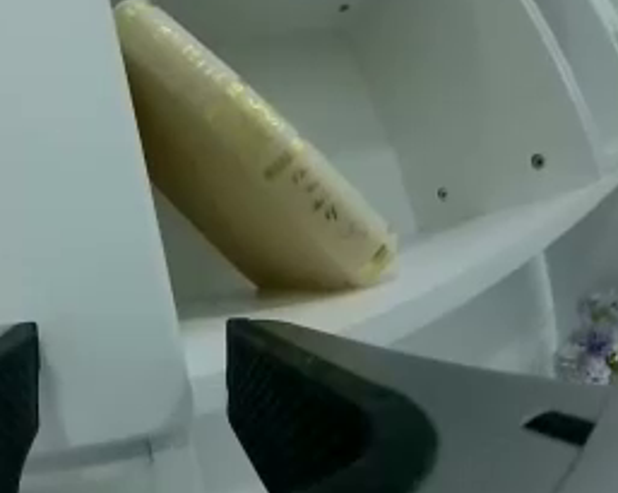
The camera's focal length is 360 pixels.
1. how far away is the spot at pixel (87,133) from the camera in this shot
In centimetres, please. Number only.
11
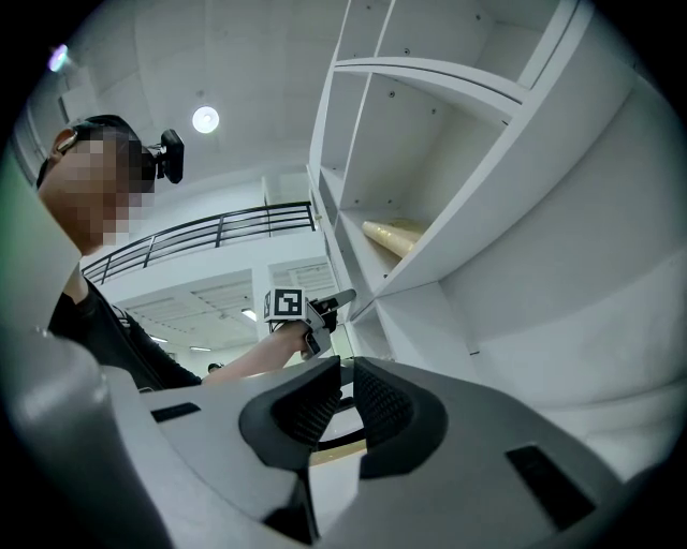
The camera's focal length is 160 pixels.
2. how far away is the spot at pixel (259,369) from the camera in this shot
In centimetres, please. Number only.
26
